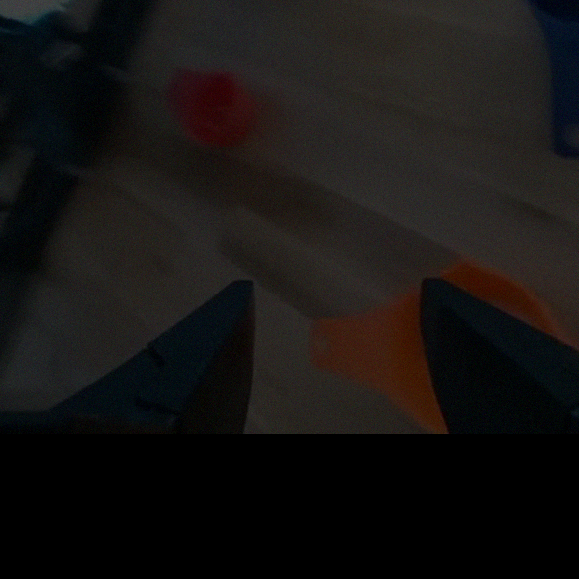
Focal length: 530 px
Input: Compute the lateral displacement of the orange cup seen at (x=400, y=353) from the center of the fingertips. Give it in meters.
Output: right by 0.044 m
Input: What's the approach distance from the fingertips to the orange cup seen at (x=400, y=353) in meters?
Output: 0.139 m
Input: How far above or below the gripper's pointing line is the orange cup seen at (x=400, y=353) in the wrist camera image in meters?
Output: down by 0.111 m
